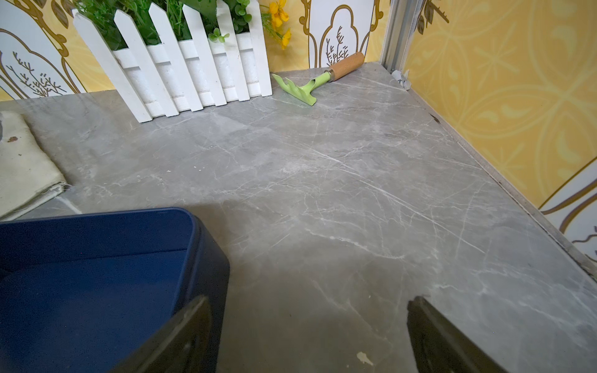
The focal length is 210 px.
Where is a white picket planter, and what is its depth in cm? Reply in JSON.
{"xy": [173, 76], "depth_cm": 29.0}
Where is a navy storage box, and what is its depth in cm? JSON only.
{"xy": [98, 275], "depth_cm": 16.7}
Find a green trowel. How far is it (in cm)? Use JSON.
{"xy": [353, 61], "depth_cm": 39.8}
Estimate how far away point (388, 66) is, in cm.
44.6
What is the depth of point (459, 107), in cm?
31.9
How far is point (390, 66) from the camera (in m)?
0.45
